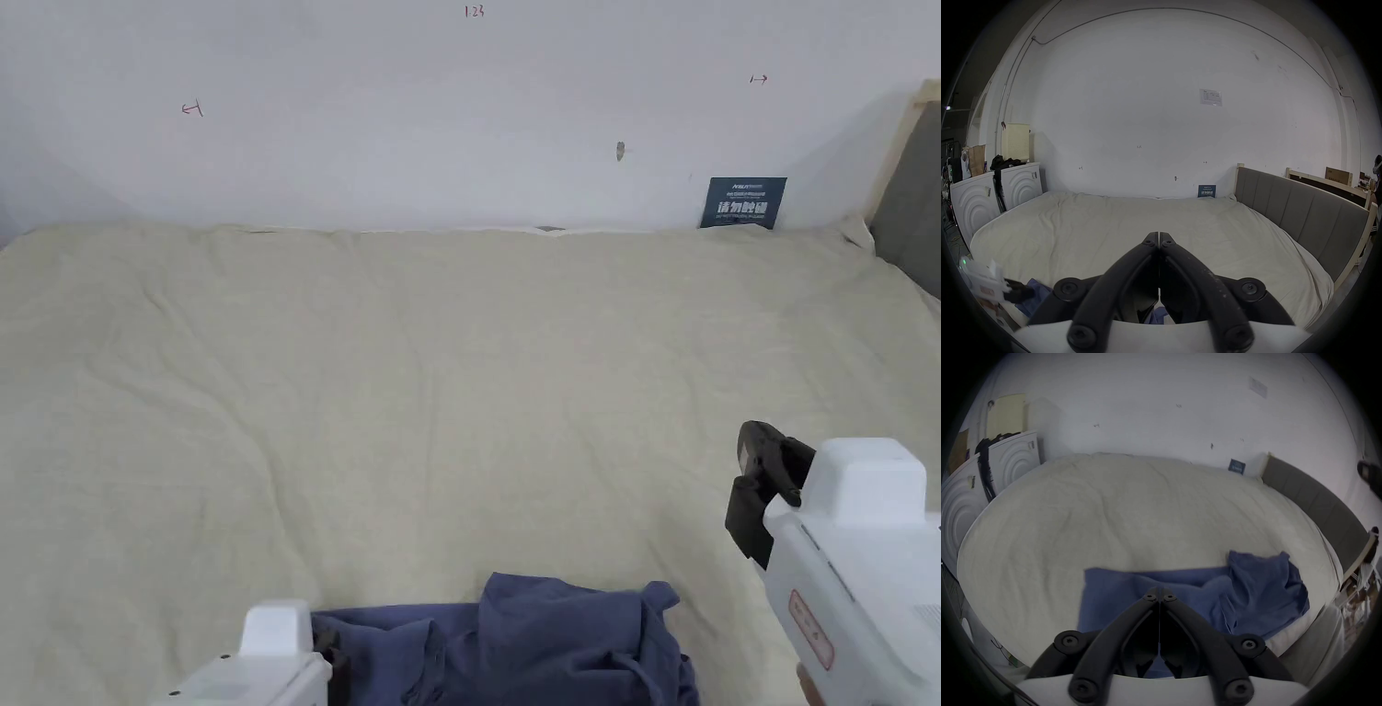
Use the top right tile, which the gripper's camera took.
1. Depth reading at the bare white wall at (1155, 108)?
1071 millimetres
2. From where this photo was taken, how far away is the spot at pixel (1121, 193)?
1215 millimetres
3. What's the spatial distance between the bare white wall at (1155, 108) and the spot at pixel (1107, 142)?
542 millimetres
